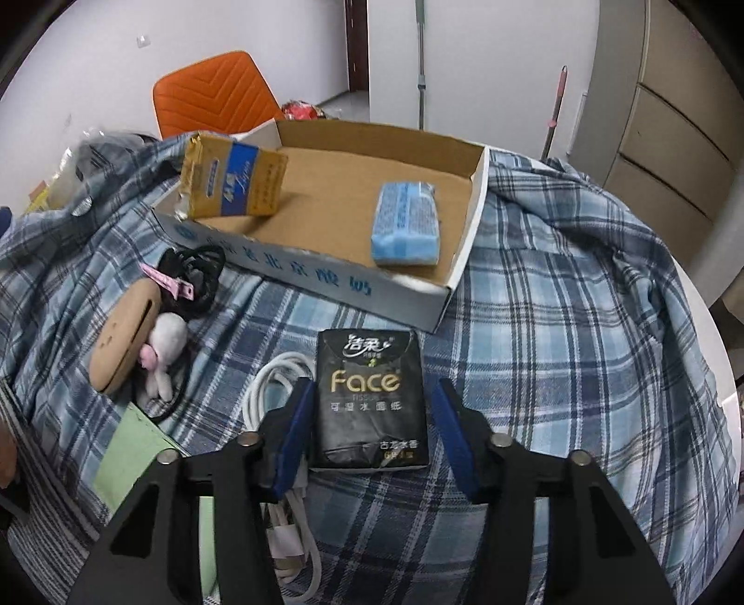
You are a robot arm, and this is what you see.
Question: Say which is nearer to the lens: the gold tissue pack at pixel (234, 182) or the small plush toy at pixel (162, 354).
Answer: That's the small plush toy.

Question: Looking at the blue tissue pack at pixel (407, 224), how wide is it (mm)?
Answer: Somewhere near 42 mm.

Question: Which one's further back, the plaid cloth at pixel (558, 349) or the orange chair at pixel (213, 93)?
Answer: I think the orange chair.

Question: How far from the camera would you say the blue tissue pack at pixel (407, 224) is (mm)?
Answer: The camera is 169 mm from the blue tissue pack at pixel (407, 224).

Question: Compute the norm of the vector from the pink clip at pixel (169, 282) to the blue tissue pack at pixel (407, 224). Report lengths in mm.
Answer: I get 156 mm.

